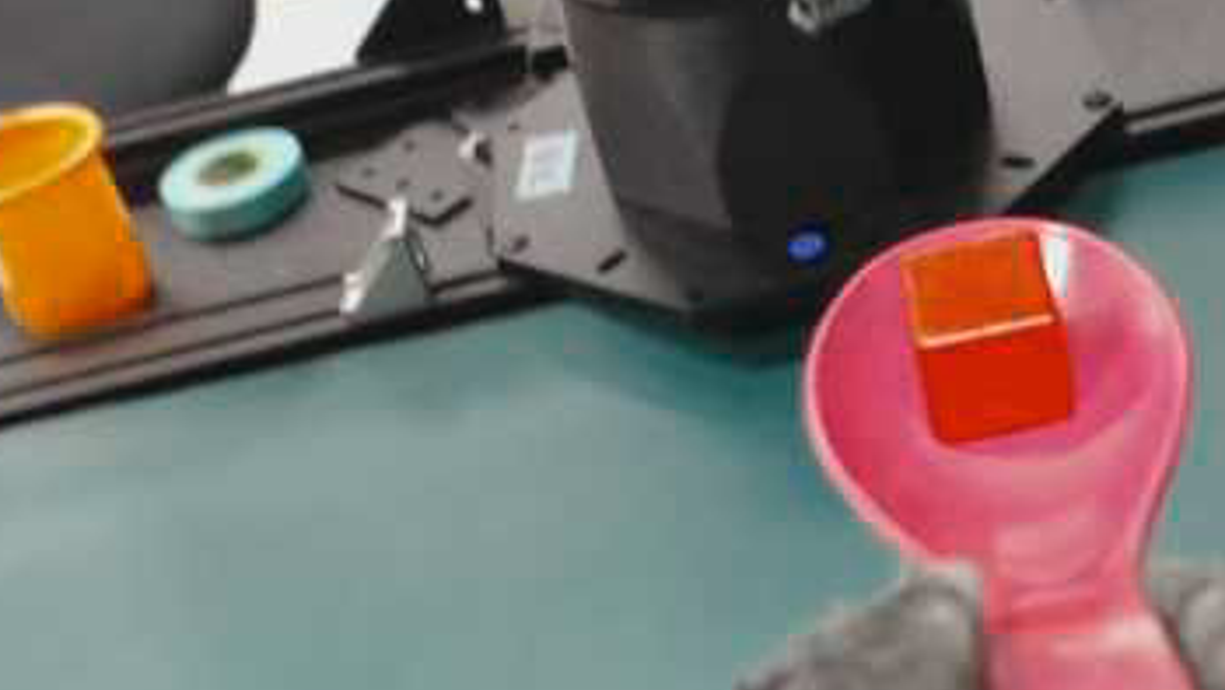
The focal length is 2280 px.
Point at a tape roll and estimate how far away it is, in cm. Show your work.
Position in the image: (243, 180)
Opposite edges: (161, 200), (305, 171)
Span in the image = sqrt((305 - 161)**2 + (200 - 171)**2) = 147 px
Actual span ~ 5.1 cm
Distance from the camera = focal length * actual span / span in the image = 2280 * 5.1 / 147 = 79.1 cm
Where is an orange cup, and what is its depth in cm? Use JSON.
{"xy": [26, 180], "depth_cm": 75.9}
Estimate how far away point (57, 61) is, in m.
1.506
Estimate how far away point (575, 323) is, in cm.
68.7
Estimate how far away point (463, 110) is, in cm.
81.7
